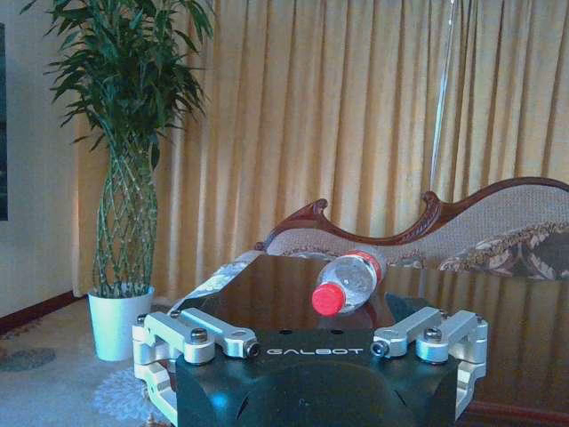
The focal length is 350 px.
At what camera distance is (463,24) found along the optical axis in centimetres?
221.4

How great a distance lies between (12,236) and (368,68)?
2434 millimetres

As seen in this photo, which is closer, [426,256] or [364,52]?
[426,256]

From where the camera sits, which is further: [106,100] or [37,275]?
[37,275]

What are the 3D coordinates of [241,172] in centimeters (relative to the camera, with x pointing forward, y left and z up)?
(243.9, 31.1, 32.2)

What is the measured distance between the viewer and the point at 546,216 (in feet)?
5.467

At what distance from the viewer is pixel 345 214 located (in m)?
2.379

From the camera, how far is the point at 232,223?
8.241ft

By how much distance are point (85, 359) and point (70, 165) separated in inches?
54.53

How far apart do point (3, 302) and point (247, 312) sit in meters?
2.322

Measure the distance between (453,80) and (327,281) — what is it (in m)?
2.309

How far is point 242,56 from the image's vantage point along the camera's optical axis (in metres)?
2.368

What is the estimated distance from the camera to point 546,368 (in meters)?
0.319

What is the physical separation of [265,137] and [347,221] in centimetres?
80.3

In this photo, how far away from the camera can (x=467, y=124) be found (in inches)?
89.13

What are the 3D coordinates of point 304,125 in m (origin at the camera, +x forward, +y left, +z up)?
(2.357, -0.124, 0.623)

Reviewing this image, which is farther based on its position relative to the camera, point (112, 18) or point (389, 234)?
point (389, 234)

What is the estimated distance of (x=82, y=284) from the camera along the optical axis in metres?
2.596

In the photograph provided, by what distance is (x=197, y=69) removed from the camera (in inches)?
88.28

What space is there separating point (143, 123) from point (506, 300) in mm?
1750

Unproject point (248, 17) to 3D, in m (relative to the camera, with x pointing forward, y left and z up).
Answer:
(2.345, 0.254, 1.357)
